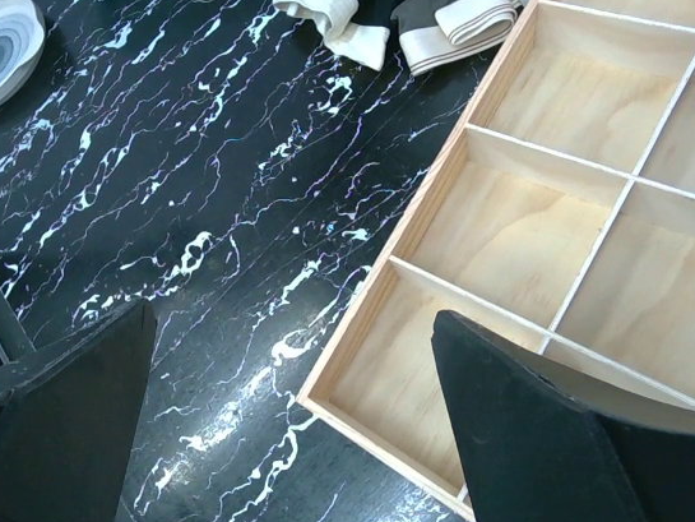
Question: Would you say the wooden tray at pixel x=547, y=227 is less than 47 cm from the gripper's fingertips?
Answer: Yes

